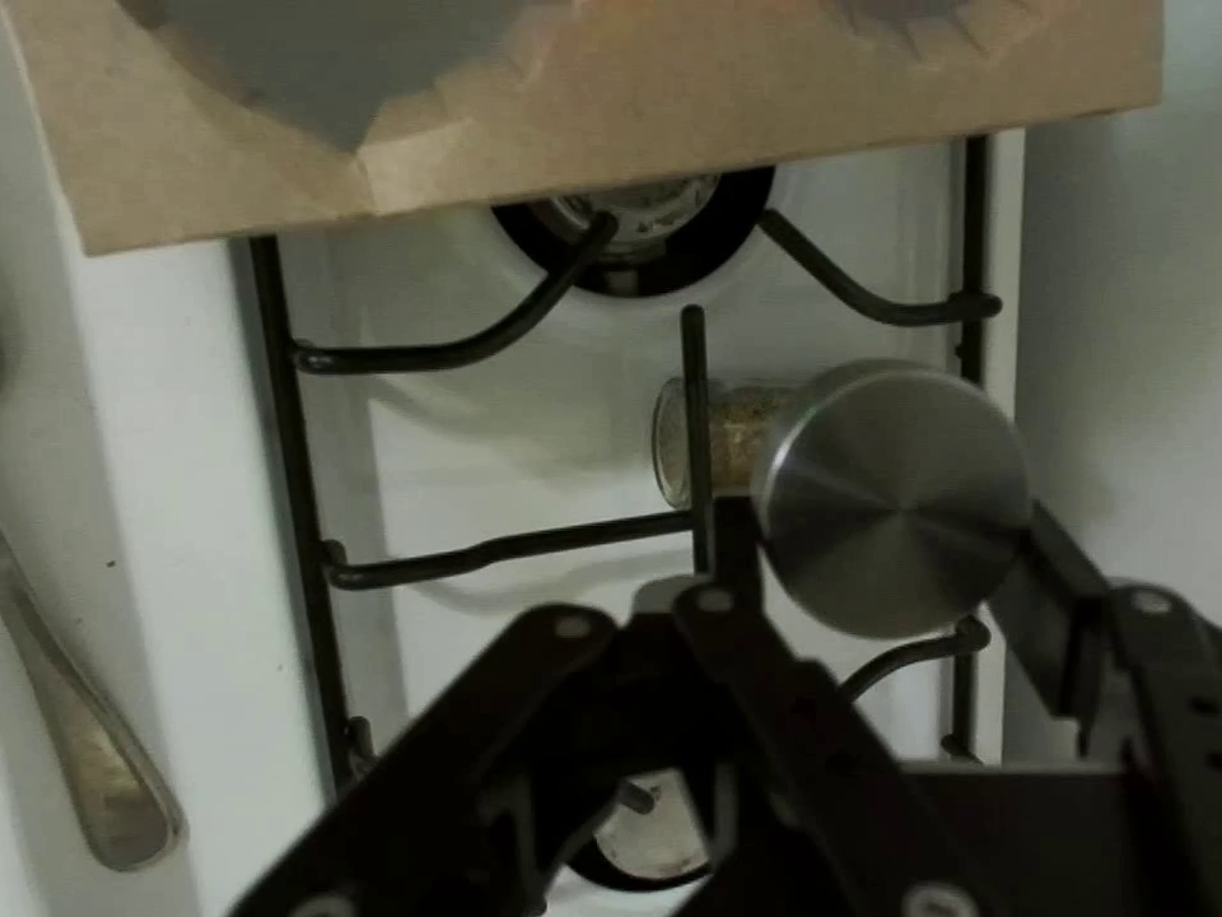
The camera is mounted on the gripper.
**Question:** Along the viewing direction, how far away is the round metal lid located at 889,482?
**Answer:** Approximately 15.0 cm

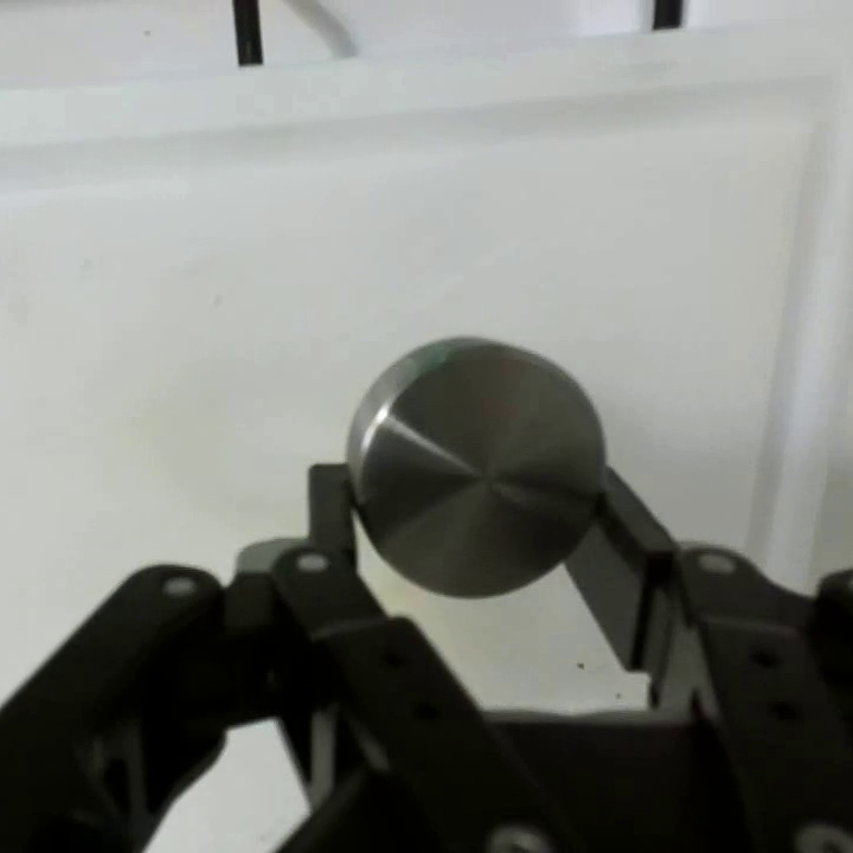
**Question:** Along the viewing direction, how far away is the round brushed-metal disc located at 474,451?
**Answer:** Approximately 15.2 cm

